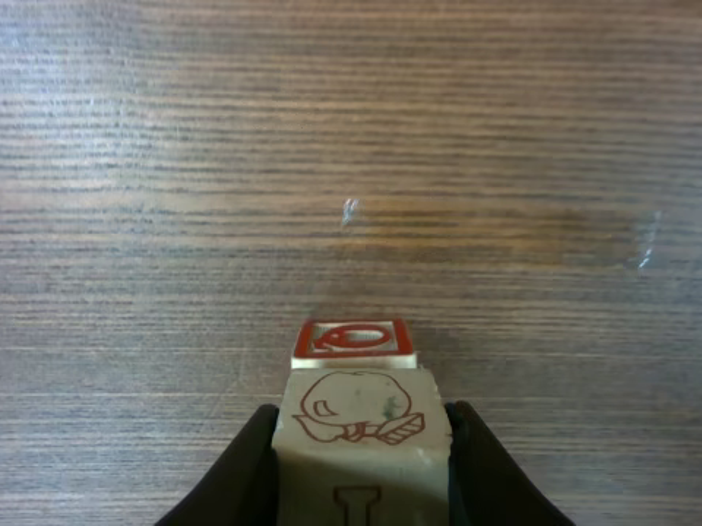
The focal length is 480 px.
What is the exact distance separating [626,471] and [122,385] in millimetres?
161

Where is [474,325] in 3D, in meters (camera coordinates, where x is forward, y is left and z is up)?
(0.140, -0.037, -0.019)

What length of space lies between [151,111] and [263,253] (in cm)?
4.9

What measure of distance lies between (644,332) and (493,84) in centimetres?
8.7

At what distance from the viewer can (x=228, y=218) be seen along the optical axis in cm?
13.6

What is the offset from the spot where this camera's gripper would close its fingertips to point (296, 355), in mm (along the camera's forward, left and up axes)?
(18, 15, 12)

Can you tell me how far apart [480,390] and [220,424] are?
81 millimetres

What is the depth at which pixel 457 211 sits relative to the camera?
0.441ft

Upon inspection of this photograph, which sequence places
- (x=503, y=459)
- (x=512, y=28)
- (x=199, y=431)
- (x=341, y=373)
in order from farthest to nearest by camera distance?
(x=199, y=431) → (x=512, y=28) → (x=341, y=373) → (x=503, y=459)

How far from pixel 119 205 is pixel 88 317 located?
0.035 metres

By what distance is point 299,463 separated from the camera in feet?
0.251

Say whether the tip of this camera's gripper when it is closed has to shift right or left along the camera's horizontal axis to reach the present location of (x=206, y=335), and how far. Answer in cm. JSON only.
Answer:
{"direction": "left", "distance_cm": 4.5}

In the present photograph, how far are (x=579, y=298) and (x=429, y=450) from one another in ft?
0.281

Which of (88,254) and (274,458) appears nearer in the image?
(274,458)

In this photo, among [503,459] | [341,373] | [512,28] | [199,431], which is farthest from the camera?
[199,431]

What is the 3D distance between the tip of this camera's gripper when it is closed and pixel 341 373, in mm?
12

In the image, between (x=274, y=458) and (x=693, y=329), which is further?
(x=693, y=329)

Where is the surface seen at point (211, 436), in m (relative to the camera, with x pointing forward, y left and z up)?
(0.148, 0.043, -0.054)

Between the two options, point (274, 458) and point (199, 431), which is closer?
point (274, 458)

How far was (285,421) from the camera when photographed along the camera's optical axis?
83 mm

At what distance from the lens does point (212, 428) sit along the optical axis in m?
0.148

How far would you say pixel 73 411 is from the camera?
0.147 m

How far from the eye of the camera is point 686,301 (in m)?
0.138

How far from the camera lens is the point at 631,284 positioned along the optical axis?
0.137m

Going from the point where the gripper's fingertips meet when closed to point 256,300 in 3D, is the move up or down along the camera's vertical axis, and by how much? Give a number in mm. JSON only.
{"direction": "up", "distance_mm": 23}

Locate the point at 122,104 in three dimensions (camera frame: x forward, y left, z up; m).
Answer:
(0.131, 0.062, 0.043)

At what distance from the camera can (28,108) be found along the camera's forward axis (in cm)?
13.2
